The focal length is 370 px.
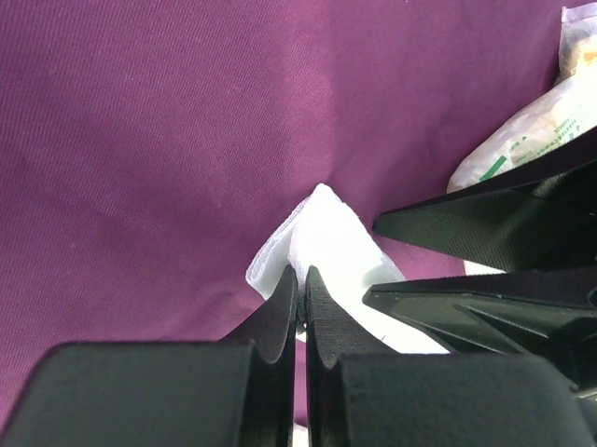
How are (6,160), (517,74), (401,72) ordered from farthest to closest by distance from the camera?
(517,74), (401,72), (6,160)

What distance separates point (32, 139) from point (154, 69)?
0.122ft

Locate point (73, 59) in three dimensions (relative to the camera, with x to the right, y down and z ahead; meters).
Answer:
(-0.059, -0.043, 0.092)

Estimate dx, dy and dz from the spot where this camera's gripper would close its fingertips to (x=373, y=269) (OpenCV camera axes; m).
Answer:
(0.032, -0.001, 0.014)

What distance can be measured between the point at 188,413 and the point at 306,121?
119 millimetres

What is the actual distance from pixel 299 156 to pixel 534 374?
4.63 inches

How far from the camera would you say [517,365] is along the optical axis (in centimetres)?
3.2

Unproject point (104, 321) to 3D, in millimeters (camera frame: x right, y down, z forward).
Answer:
(-70, 34, 126)

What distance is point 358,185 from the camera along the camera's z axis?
0.532 ft

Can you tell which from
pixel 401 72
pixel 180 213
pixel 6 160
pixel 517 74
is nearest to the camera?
pixel 6 160

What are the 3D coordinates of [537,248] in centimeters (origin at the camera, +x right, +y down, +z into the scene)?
(10.3, 1.0, 16.0)

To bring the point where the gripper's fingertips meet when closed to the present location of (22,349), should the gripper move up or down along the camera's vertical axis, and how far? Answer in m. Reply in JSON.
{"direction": "down", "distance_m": 0.019}

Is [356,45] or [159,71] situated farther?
[356,45]

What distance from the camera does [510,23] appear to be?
0.169 m

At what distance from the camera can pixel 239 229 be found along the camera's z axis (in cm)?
14.0

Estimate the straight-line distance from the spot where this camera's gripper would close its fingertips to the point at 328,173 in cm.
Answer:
4.4

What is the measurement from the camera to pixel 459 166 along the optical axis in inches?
7.44

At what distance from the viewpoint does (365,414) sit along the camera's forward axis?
0.098ft

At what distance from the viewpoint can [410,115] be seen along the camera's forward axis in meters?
0.161

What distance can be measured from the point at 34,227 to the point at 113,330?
0.152ft

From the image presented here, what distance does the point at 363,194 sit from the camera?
0.166 m

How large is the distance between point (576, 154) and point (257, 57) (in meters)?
0.122

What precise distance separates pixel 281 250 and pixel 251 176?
0.032 metres

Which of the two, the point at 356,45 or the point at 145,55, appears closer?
the point at 145,55

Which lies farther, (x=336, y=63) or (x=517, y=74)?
(x=517, y=74)

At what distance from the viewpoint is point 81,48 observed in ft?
0.302

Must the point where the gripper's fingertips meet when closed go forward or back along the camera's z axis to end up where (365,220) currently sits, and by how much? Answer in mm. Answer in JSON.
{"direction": "forward", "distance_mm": 24}
